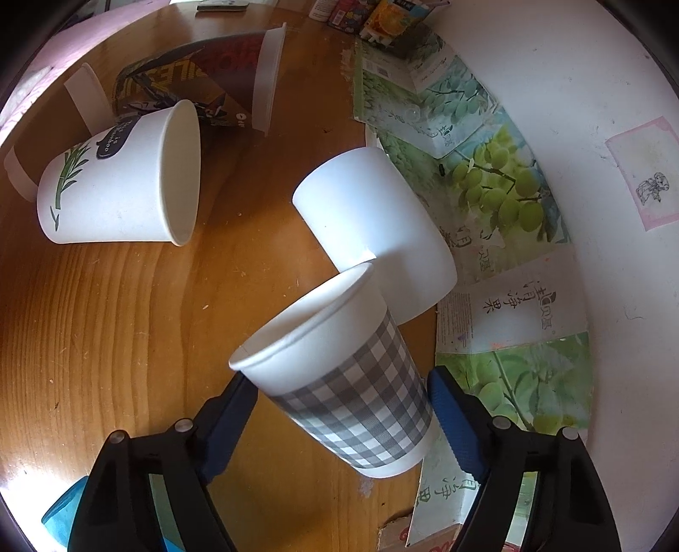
Range to the point at x=302, y=422? Answer in a sentence. The distance between the lens and the point at x=302, y=422 is 8.8 cm.
Find the distance between the point at x=374, y=449 and the grey-checked paper cup at x=339, y=374. Answer in a sentence. The real-world distance between the point at x=374, y=449 and the grey-checked paper cup at x=339, y=374 is approximately 4.1 cm.
Range to the grey-checked paper cup at x=339, y=374? Answer in a sentence. From the lens, the grey-checked paper cup at x=339, y=374 is about 7.7 cm away.
Compute the depth of the point at x=290, y=392 in camera coordinates. Answer in a sentence. The range from the camera to the point at x=290, y=392 is 7.9 cm.
Which has the larger distance to the camera, the point at x=204, y=375 or the point at x=374, y=449? Answer in a sentence. Of the point at x=204, y=375 and the point at x=374, y=449, the more remote from the camera is the point at x=204, y=375.
